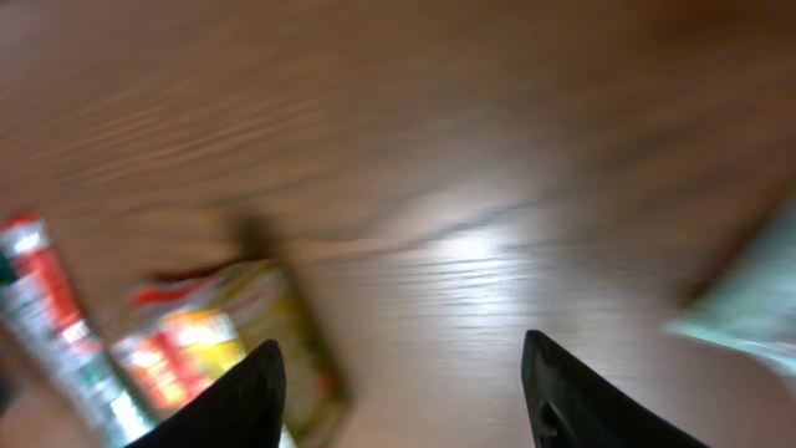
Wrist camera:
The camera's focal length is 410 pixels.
Prompt: In 3D, how far are the fingertips from the pale green packet @ (x=741, y=317)?
Response: approximately 0.151 m

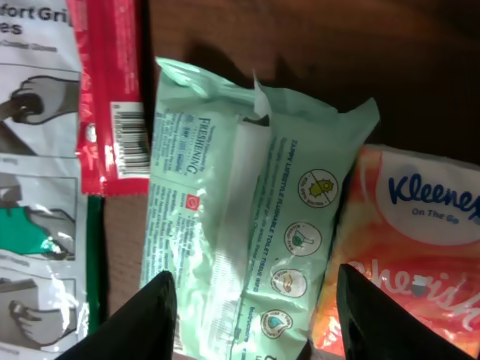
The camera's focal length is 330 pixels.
Prompt: In 3D, how far are the fingertips from the pale green wipes pack @ (x=246, y=180)?
Response: approximately 0.037 m

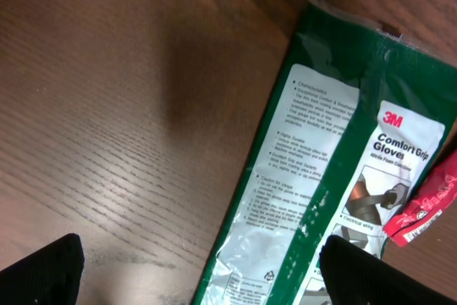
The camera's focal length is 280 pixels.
Prompt: In 3D, how far are the fingertips from the green pack @ (x=366, y=100)?
Response: approximately 0.164 m

